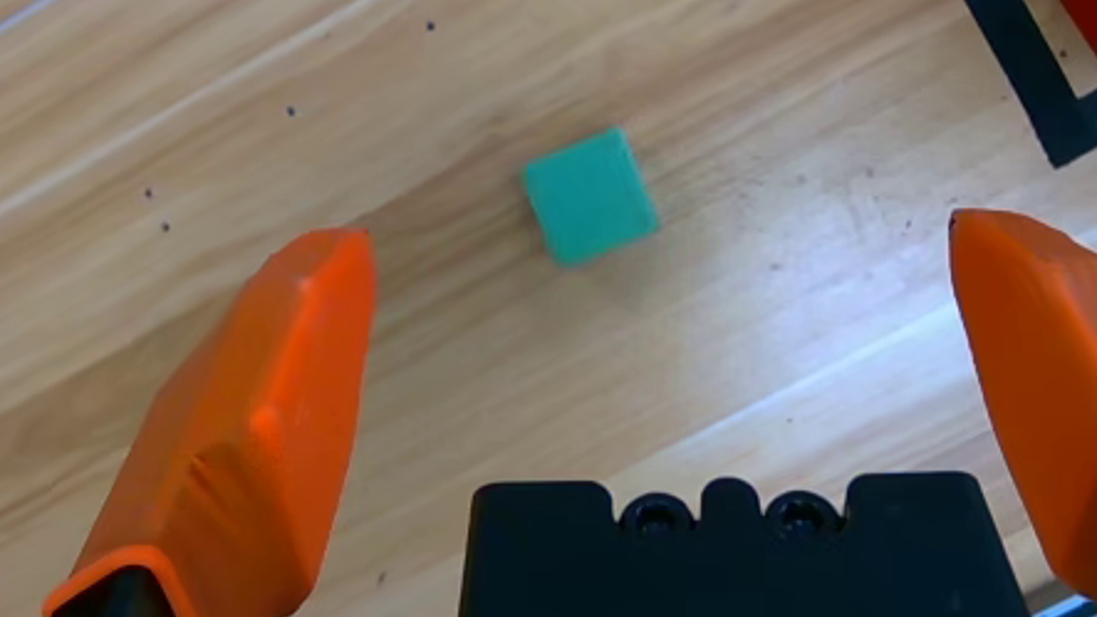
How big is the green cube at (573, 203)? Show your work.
Real size ≈ 4.1 cm
Edges: (537, 219), (642, 176)
Size in the image = √((642 - 537)² + (219 - 176)²) = 113 px
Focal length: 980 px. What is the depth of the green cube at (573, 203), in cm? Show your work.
Distance = focal length · real size / size in the image = 980 · 4.1 / 113 = 35.6 cm
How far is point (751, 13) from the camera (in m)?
0.385
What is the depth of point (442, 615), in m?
0.396
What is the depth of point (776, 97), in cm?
38.5
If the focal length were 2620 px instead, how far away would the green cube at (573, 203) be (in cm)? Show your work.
Distance = focal length · real size / size in the image = 2620 · 4.1 / 113 = 95.1 cm
